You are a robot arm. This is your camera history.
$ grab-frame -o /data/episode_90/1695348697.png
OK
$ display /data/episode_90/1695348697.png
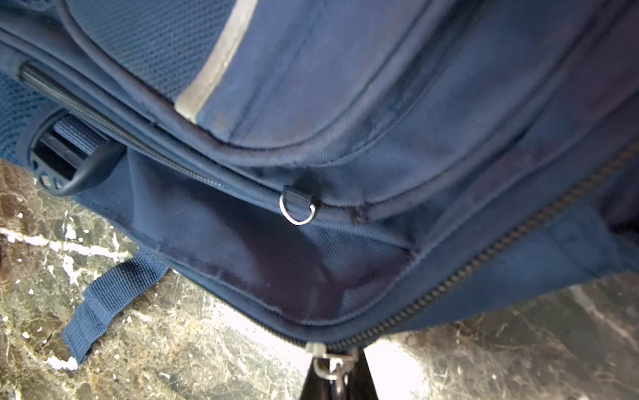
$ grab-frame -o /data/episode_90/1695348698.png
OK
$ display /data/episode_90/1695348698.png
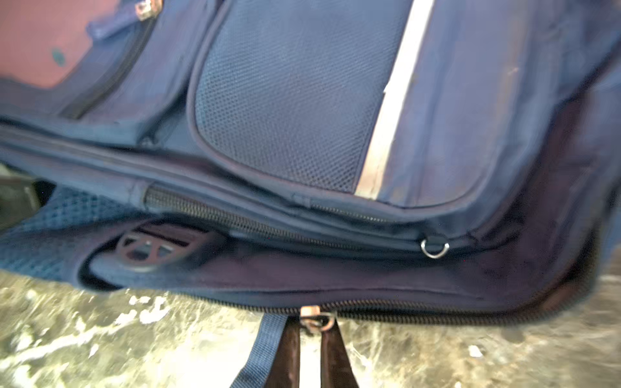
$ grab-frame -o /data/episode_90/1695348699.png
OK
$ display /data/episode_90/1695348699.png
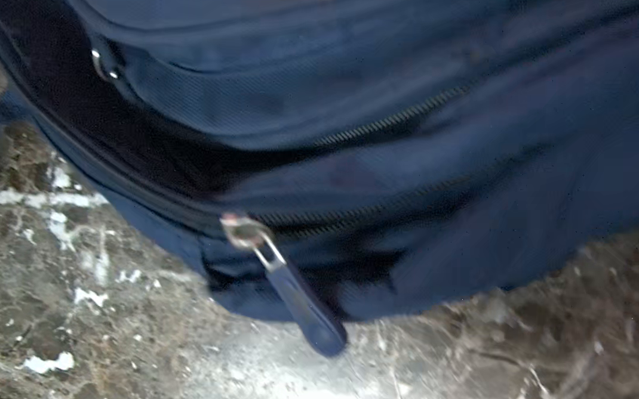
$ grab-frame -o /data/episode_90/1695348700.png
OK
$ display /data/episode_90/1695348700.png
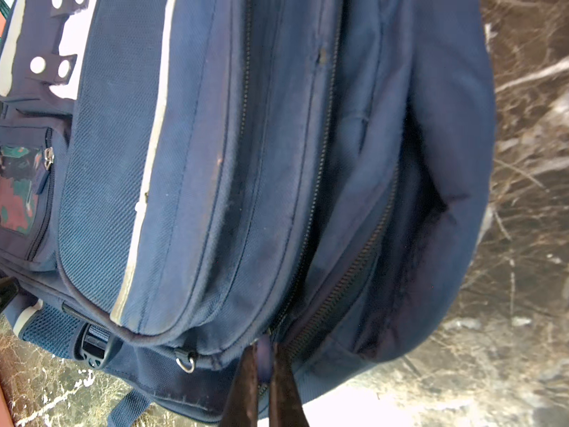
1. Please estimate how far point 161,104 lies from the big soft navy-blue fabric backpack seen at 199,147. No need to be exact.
4 cm
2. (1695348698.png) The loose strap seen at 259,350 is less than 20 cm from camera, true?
yes
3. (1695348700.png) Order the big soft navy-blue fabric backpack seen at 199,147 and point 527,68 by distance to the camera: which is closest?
the big soft navy-blue fabric backpack seen at 199,147
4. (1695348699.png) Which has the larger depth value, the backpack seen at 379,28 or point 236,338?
point 236,338
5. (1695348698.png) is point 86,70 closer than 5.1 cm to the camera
no
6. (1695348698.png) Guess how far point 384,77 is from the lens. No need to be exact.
11 cm
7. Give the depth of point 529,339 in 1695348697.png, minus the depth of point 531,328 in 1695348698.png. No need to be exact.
-6 cm
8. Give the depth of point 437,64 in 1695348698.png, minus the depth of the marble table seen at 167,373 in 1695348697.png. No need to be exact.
-5 cm
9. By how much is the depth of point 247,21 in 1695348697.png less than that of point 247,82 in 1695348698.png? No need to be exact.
2 cm
